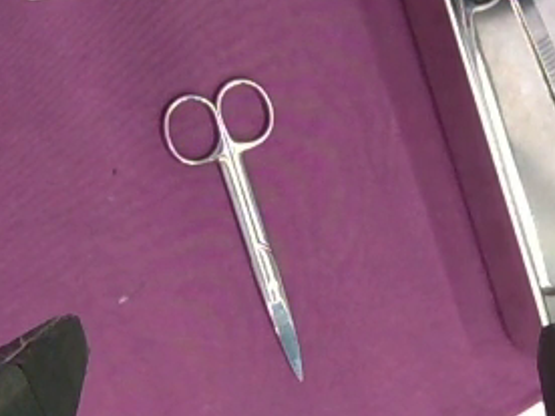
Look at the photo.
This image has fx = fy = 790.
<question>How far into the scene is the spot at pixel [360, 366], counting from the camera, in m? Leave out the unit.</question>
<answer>0.37</answer>
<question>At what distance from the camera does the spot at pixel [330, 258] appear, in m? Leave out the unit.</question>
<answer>0.36</answer>
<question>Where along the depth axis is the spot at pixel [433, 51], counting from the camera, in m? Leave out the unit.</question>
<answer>0.35</answer>
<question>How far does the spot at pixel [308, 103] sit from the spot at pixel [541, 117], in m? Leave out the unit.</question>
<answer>0.13</answer>
